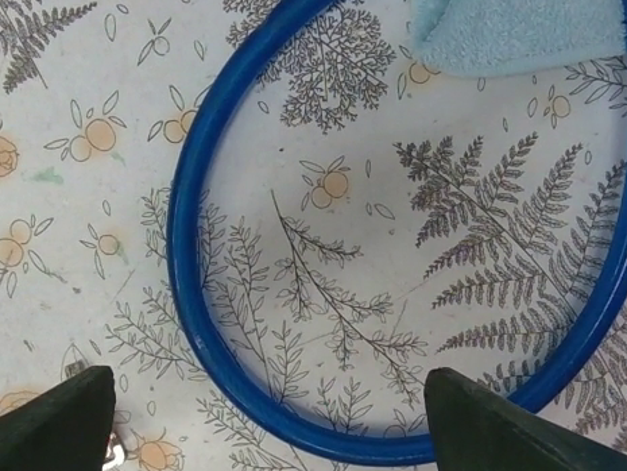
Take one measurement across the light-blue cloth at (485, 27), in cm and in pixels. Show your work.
Real size: about 7.3 cm
Edges: (410, 27), (623, 27)
Size in pixels = 623 - 410 = 213 px
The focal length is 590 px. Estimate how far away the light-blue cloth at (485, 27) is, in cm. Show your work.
Distance from the camera = focal length * real size / size in pixels = 590 * 7.3 / 213 = 20.2 cm
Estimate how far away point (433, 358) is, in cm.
23.7
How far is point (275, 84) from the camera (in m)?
0.225
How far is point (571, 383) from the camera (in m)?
0.236
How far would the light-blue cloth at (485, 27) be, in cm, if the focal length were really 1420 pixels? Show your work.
Distance from the camera = focal length * real size / size in pixels = 1420 * 7.3 / 213 = 48.7 cm
